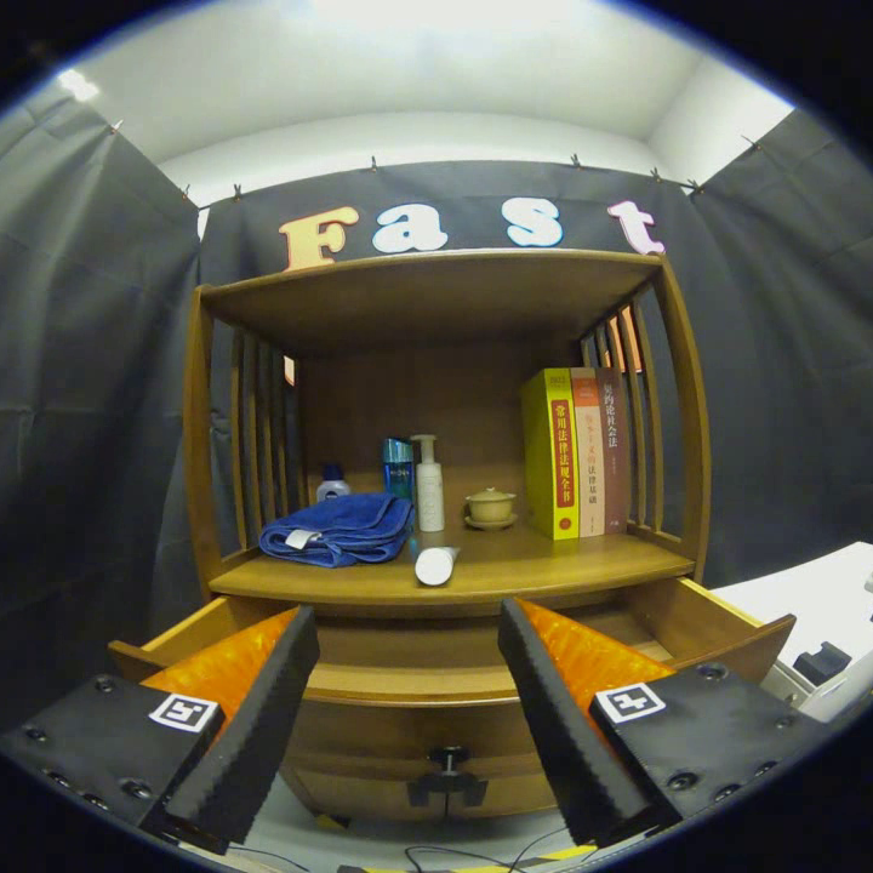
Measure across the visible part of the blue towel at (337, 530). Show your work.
True size ≈ 21.4 cm
Edge pixels: (258, 540), (410, 522)
Size in pixels = sqrt((410 - 258)^2 + (540 - 522)^2) = 153 px
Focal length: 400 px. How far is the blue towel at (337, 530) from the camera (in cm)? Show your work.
Distance = focal length * true size / size in pixels = 400 * 21.4 / 153 = 55.9 cm
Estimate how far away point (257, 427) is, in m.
0.596
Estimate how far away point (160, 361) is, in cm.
100.1
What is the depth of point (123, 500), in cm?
81.2
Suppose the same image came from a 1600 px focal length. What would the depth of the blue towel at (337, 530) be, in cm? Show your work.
Distance = focal length * true size / size in pixels = 1600 * 21.4 / 153 = 223.8 cm
